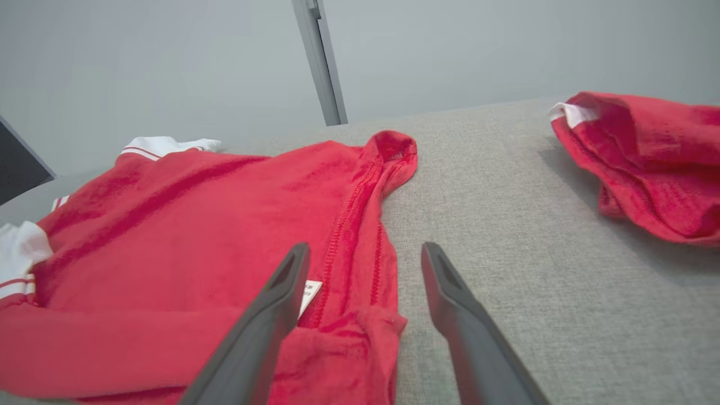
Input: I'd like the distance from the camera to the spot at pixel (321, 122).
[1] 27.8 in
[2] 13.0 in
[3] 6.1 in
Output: 1
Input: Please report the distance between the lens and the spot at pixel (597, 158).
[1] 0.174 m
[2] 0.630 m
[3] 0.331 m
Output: 1
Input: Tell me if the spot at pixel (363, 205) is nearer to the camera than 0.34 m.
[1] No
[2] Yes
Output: 2
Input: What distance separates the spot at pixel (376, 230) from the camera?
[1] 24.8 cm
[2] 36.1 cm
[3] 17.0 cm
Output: 3
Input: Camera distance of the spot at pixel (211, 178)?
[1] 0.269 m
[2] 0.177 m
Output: 1
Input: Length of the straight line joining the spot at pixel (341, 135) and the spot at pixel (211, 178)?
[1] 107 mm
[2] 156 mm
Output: 2
